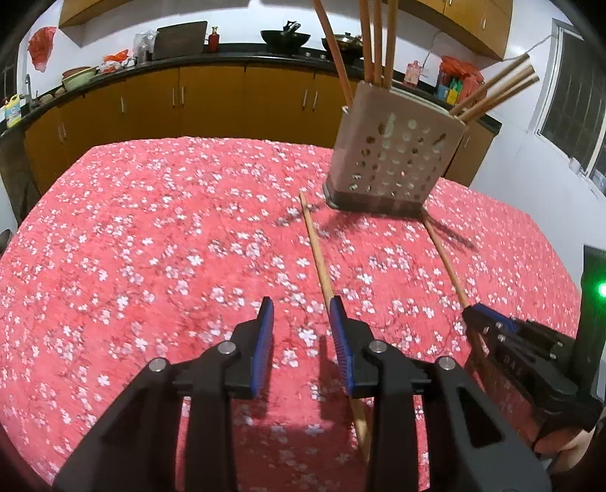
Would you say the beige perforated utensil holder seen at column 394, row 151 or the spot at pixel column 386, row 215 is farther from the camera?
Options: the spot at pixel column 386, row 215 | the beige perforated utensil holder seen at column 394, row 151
the spot at pixel column 386, row 215
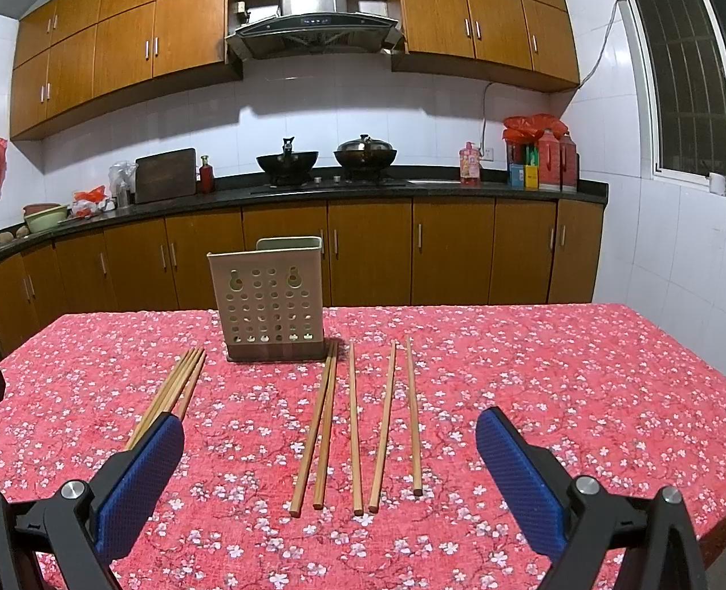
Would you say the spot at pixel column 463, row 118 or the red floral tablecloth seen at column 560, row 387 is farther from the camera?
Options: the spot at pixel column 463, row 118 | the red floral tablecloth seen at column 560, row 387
the spot at pixel column 463, row 118
